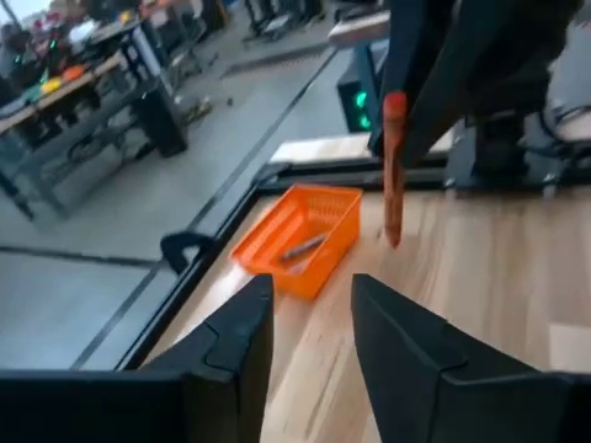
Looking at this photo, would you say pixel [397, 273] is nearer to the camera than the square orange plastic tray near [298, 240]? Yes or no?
yes

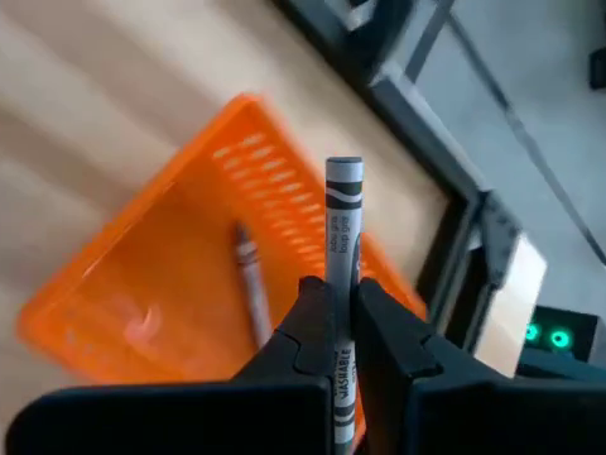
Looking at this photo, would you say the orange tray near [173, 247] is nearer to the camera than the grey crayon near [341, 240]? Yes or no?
no

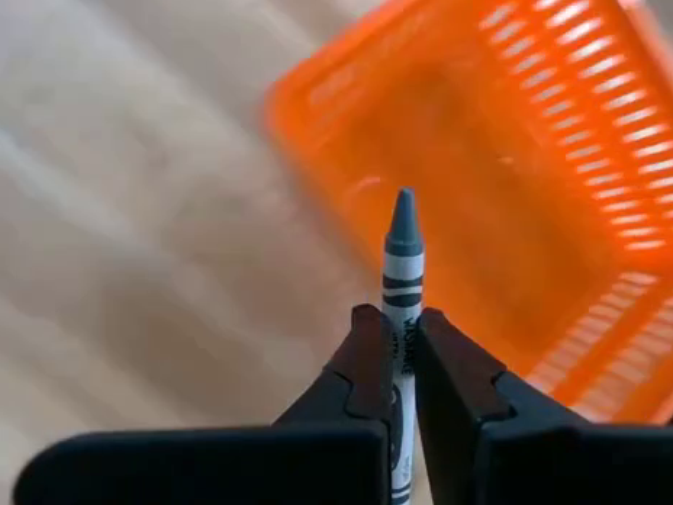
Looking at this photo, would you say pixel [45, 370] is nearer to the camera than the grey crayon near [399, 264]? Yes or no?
no

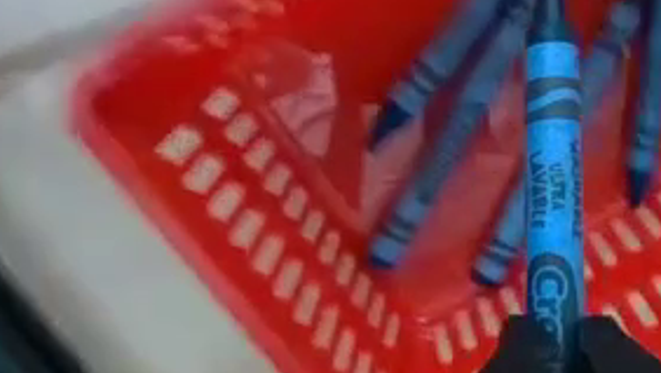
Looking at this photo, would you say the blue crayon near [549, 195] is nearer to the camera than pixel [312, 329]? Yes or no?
yes

